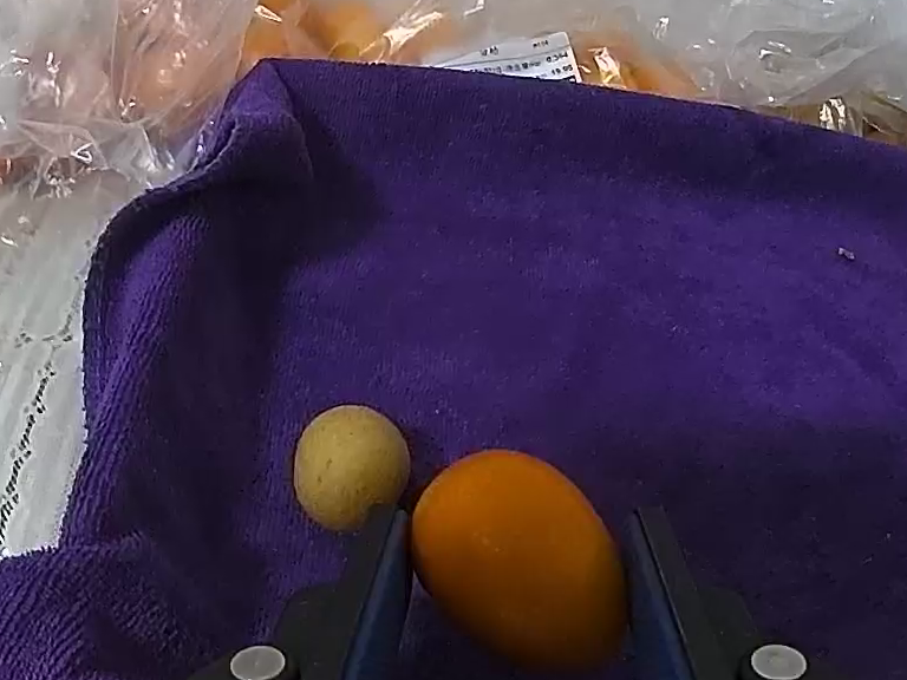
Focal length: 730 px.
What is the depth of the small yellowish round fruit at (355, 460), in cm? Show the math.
Real span: about 2.5 cm
Edges: (296, 497), (401, 432)
Span in the image = sqrt((401 - 296)^2 + (497 - 432)^2) = 123 px
Depth = focal length * real span / span in the image = 730 * 2.5 / 123 = 14.8 cm
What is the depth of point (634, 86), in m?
0.254
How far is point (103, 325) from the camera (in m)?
0.141
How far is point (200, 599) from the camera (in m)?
0.115
